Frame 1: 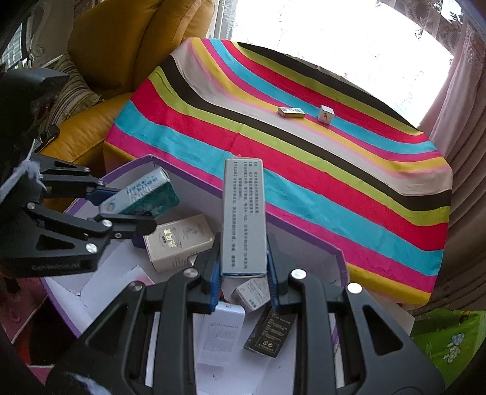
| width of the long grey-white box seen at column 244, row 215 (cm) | 2.3 |
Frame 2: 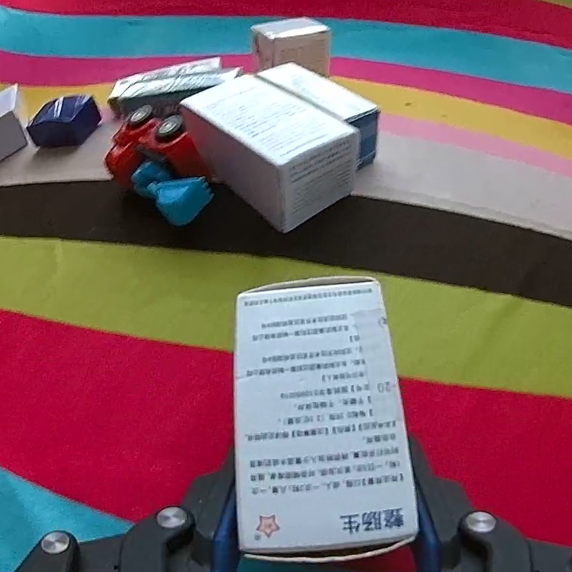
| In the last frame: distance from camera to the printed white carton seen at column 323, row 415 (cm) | 9.2 |
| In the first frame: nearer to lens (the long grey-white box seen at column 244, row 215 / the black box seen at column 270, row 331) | long grey-white box |
